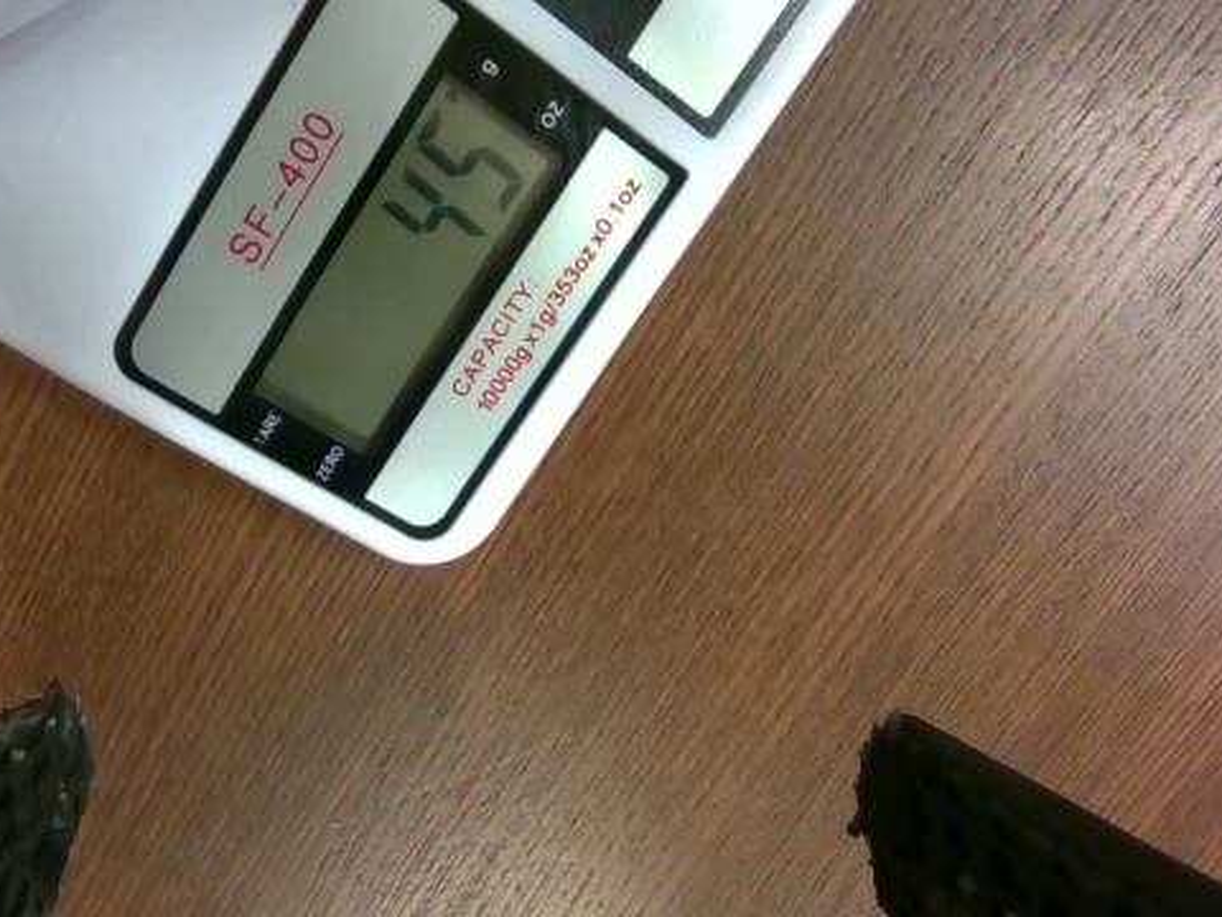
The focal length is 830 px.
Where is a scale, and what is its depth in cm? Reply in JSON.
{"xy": [316, 217], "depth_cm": 11.5}
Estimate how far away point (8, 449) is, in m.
0.141
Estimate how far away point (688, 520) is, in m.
0.148
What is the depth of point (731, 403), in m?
0.144
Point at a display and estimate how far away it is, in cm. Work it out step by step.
Position in the image: (451, 202)
Edges: (313, 427), (505, 120)
Apparent size = √((505 - 313)² + (427 - 120)²) = 362 px
Actual size ≈ 5.2 cm
Distance from the camera = focal length × actual size / apparent size = 830 × 5.2 / 362 = 11.9 cm
